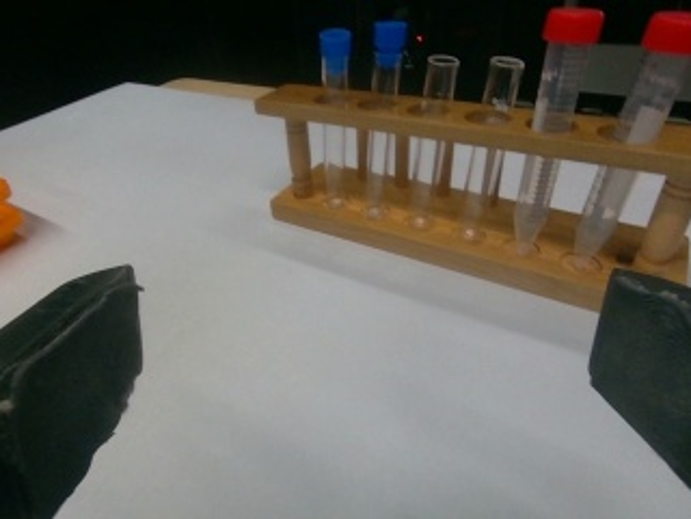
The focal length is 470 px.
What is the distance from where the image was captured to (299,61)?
1588 mm

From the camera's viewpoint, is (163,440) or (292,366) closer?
(163,440)

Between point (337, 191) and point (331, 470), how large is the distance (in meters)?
0.18

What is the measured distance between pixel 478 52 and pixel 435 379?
1.72m

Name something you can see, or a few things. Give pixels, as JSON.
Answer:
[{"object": "rack", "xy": [508, 204]}]

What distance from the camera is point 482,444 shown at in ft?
0.62

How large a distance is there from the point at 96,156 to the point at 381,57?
12.96 inches

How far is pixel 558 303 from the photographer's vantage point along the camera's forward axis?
25.0 centimetres

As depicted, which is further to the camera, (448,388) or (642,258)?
(642,258)

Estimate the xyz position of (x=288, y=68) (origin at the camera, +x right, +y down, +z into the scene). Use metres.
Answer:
(-0.199, -0.661, 1.608)

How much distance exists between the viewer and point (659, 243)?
0.728 feet

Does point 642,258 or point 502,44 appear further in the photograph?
point 502,44

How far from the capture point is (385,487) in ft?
0.58

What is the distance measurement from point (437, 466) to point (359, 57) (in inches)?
62.07

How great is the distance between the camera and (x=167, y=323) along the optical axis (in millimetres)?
253

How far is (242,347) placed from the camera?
0.776 feet

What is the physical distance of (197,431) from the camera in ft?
0.65

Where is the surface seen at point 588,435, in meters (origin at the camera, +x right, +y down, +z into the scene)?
(0.095, 0.069, 0.190)
